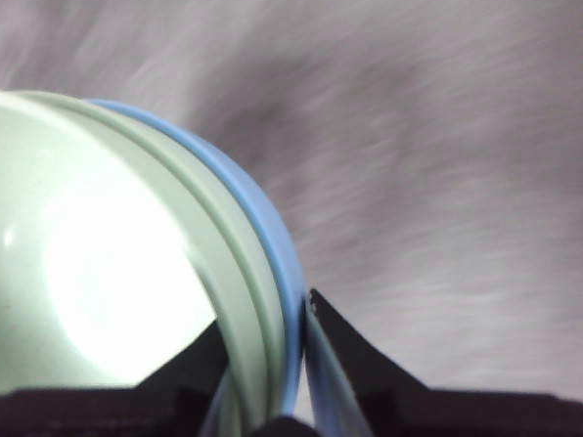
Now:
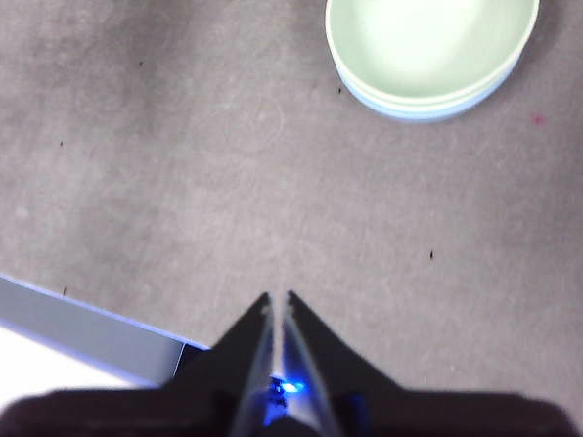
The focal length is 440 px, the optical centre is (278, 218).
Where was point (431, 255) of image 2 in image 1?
out of view
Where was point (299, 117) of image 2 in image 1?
hidden
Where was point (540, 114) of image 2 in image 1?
out of view
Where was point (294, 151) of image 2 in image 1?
hidden
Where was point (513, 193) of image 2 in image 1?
out of view
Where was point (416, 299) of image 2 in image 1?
out of view
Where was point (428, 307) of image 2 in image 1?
out of view
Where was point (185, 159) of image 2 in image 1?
hidden
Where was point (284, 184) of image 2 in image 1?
hidden
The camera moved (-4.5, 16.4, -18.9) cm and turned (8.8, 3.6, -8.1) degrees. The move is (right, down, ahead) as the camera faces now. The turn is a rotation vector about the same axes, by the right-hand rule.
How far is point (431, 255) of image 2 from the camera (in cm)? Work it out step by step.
Match in image 1: out of view, so can't triangulate
Estimated depth ≈ 35.0 cm
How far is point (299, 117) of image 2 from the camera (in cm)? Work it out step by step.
Match in image 1: hidden, so can't triangulate
Estimated depth ≈ 40.2 cm
